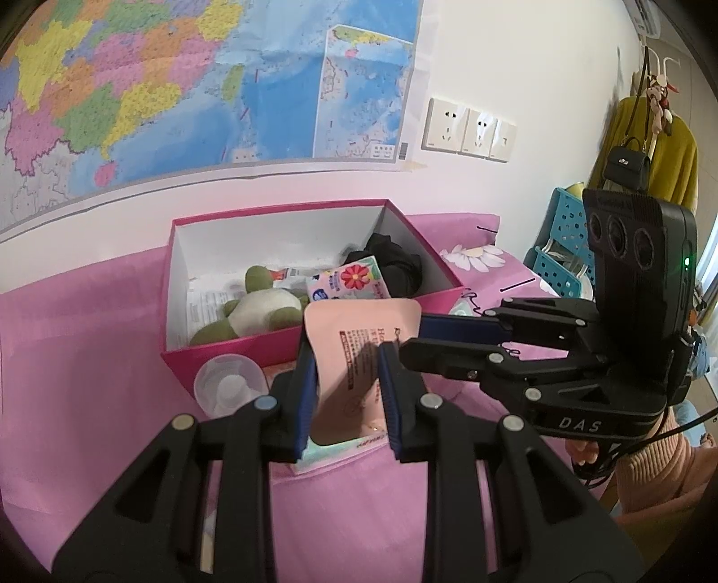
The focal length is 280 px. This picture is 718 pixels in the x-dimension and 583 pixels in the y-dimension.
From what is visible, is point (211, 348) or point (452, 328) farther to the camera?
point (211, 348)

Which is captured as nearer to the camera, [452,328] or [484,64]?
[452,328]

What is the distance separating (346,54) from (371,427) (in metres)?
0.374

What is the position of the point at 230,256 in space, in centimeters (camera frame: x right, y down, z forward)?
(-15.0, -3.1, 33.0)

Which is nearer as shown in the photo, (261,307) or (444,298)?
(261,307)

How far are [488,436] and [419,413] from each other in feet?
0.077

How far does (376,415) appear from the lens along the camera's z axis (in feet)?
0.401

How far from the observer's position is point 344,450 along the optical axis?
6.97 inches

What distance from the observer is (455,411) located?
0.234ft

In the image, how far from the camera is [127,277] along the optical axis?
0.917 feet

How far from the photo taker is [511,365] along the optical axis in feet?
0.327

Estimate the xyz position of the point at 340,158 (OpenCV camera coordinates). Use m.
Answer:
(-0.011, -0.167, 0.352)

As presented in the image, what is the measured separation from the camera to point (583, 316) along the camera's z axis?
126 mm

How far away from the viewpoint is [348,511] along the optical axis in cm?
16.7

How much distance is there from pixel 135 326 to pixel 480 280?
1.697ft

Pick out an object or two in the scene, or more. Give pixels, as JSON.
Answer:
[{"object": "pink box", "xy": [234, 354]}, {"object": "clear plastic bottle", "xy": [229, 386]}]

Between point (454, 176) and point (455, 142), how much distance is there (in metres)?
0.072

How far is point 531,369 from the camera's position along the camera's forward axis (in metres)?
0.093
